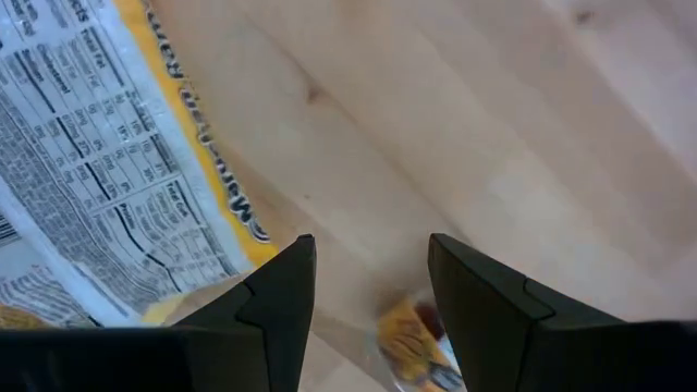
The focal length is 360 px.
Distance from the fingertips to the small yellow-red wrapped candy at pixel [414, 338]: 5.8cm.
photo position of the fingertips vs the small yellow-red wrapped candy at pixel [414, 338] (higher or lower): Higher.
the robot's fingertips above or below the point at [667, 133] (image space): Below.
